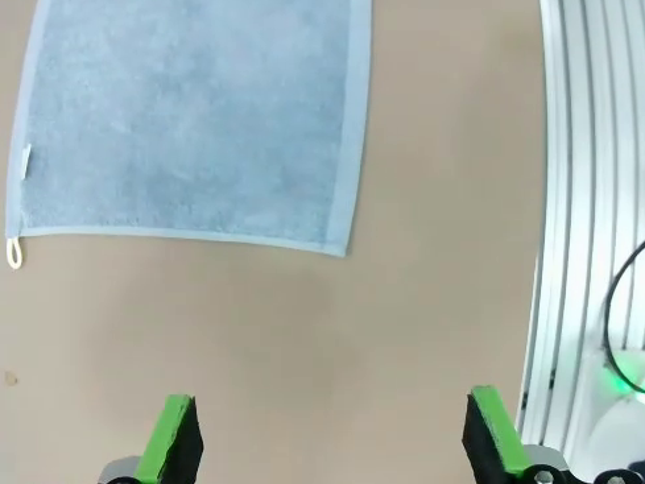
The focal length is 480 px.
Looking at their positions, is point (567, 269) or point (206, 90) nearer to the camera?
point (206, 90)

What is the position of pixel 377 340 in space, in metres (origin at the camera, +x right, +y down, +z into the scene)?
(0.044, 0.078, 0.372)

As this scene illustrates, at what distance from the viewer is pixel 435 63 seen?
36.1 centimetres

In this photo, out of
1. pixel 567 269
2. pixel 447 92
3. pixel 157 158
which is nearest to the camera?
pixel 447 92

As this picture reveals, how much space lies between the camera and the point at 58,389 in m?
0.412

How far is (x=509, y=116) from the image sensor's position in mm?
354

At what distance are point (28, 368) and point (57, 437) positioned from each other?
0.077 m

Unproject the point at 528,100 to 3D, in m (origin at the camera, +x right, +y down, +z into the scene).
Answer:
(0.165, -0.116, 0.352)

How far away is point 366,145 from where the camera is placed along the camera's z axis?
0.370 metres

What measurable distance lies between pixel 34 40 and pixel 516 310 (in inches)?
20.91

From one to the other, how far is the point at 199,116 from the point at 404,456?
1.097 feet

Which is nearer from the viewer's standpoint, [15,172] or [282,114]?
[282,114]

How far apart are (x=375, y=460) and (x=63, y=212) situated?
1.180ft

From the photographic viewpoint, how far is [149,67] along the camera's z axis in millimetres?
391

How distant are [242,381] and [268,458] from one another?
73 mm

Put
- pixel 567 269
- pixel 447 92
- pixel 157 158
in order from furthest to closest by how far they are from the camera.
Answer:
pixel 567 269
pixel 157 158
pixel 447 92

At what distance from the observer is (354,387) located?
1.230ft

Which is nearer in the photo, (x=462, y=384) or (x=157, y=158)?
(x=462, y=384)

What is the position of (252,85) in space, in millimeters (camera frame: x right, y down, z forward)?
(-58, -130, 380)

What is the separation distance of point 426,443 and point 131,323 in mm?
276

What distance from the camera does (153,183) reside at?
0.392 metres

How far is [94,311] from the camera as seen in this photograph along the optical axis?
404 mm

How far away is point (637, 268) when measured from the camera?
0.471m
